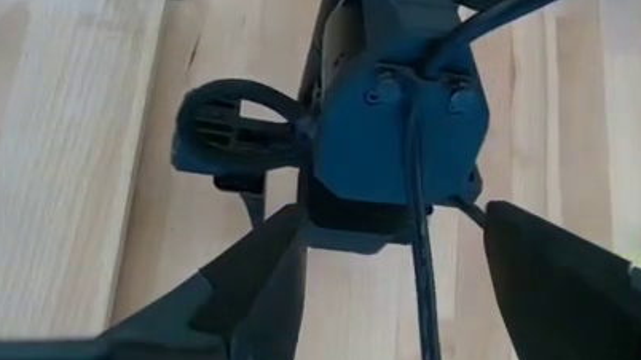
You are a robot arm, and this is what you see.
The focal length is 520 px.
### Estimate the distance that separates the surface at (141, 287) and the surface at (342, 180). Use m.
0.270 metres

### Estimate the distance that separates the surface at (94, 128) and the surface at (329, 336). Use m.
0.233 metres

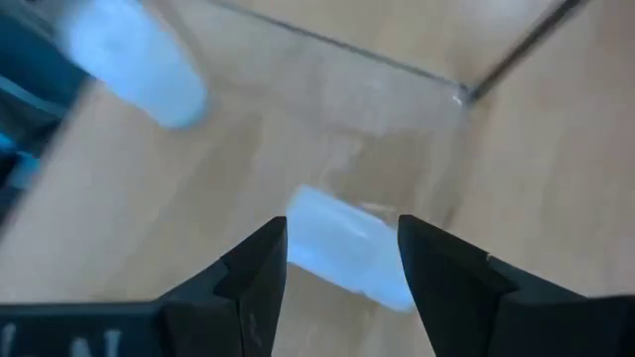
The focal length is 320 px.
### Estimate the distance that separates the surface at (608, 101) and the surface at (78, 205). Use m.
0.328 metres

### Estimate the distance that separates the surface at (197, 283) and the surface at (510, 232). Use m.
0.198 metres

